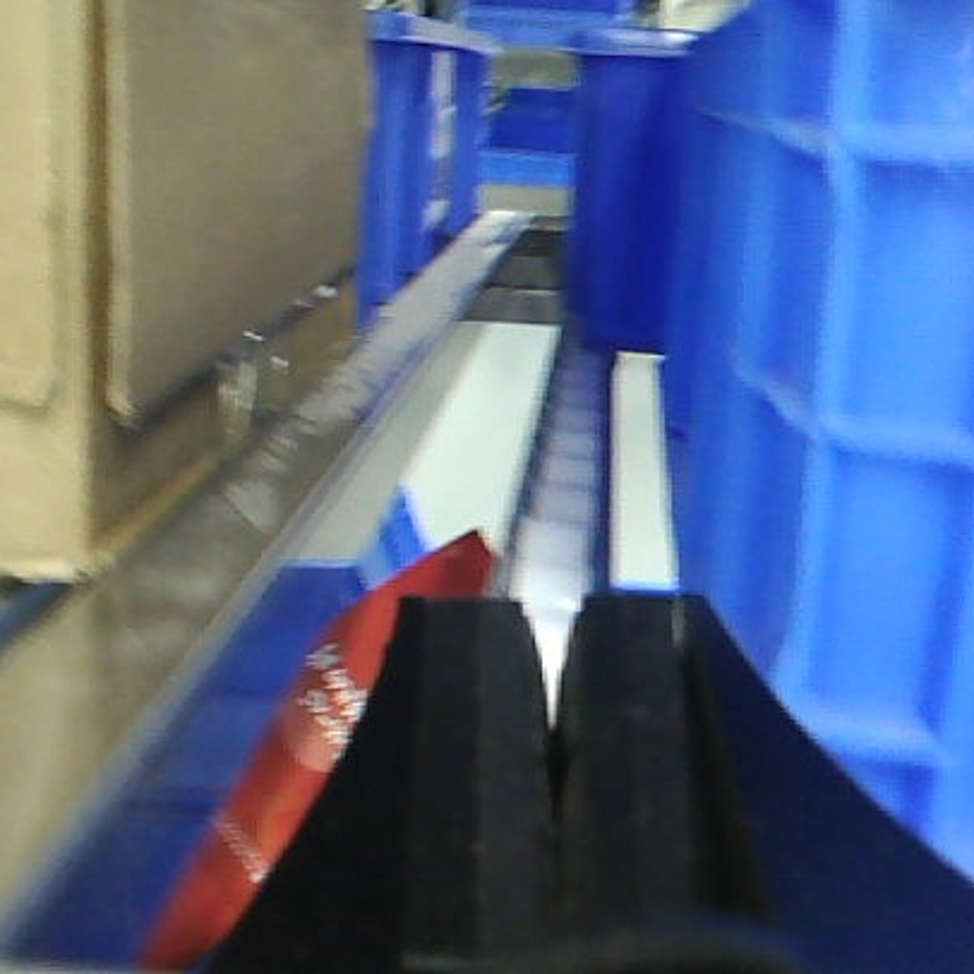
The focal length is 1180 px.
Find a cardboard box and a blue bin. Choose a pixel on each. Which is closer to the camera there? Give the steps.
Cardboard box: pixel (77, 73), depth ≈ 29.0 cm
Blue bin: pixel (430, 63), depth ≈ 70.7 cm
Compare the depths: 29.0 < 70.7
Closer: cardboard box
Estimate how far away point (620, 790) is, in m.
0.082
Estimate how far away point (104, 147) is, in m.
0.305
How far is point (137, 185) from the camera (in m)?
0.319
